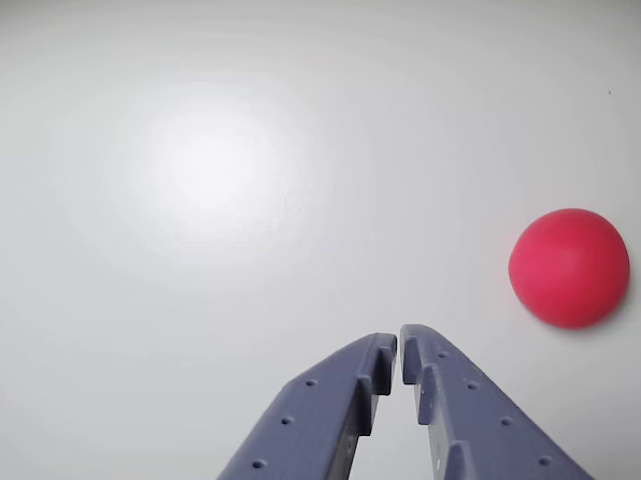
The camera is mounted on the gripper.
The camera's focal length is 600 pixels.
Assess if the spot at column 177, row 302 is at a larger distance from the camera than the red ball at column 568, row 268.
yes
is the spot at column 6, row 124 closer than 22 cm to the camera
no
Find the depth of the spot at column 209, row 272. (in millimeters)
301 mm from the camera.
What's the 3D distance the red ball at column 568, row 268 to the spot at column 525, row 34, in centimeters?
Straight line: 13.9 cm.
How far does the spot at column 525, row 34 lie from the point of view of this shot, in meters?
Somewhere near 0.297 m.
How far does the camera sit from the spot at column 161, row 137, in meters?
Around 0.308 m.
